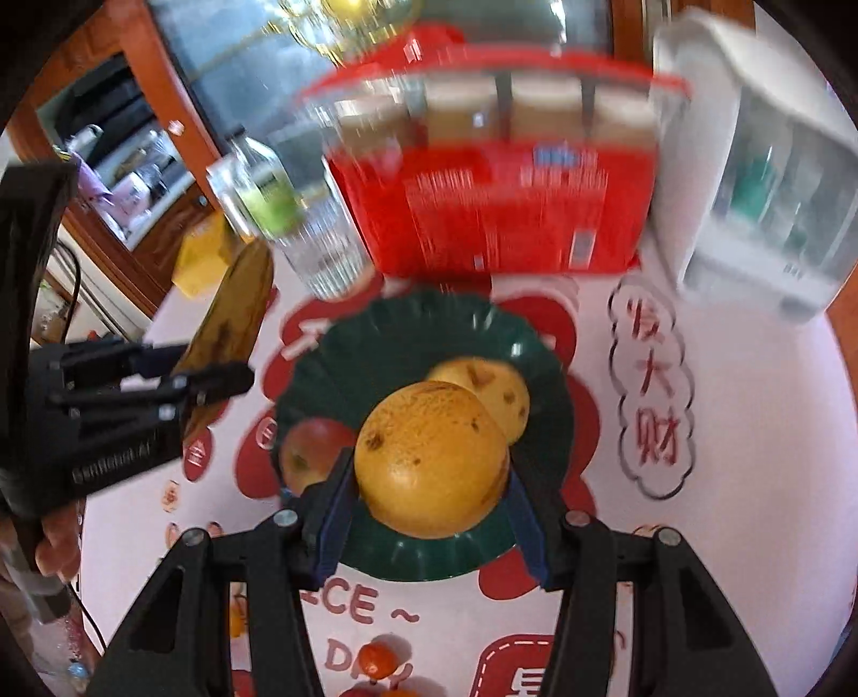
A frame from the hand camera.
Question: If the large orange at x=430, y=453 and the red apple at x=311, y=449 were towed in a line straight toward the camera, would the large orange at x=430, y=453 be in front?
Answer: yes

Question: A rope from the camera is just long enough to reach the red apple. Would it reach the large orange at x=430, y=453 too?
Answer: yes

